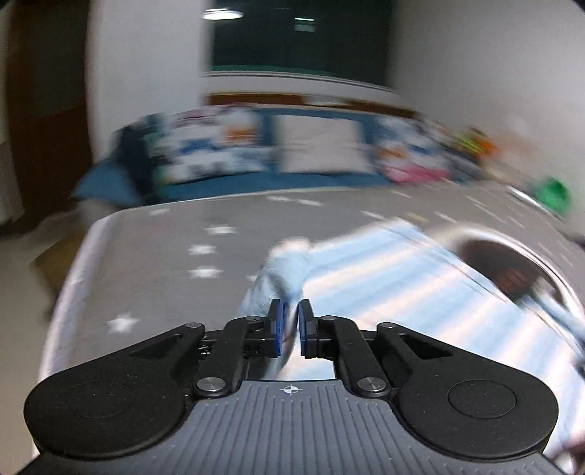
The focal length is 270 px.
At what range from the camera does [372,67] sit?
2572mm

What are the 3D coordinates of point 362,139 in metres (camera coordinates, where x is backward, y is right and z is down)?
(-1.926, 0.527, -0.768)

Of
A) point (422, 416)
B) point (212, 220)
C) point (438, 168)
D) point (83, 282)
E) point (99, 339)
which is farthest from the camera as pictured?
point (438, 168)

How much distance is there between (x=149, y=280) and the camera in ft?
0.877

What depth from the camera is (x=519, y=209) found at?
1.886ft

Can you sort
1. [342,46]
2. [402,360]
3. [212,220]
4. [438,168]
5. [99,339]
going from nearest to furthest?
[402,360], [99,339], [212,220], [438,168], [342,46]

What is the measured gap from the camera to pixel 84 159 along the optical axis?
4.717ft

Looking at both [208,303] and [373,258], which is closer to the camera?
[208,303]

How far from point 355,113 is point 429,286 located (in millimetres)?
1948

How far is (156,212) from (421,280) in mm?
393

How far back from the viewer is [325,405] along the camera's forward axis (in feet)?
0.183

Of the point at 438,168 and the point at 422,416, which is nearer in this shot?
the point at 422,416

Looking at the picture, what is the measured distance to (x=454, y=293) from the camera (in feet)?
0.900

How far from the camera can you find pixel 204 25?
1329 millimetres

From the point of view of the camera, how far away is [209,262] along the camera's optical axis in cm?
30.3

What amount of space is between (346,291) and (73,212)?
2.362 metres

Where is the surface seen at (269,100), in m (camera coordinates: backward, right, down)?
(-1.868, -0.173, -1.057)

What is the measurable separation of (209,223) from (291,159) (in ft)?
4.598

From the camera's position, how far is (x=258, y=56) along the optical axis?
2136 millimetres

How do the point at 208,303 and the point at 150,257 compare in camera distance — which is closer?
the point at 208,303

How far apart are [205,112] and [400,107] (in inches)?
77.89

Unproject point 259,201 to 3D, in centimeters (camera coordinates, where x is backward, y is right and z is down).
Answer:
(-45.4, -5.6, -6.6)

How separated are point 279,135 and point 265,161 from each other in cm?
20.0
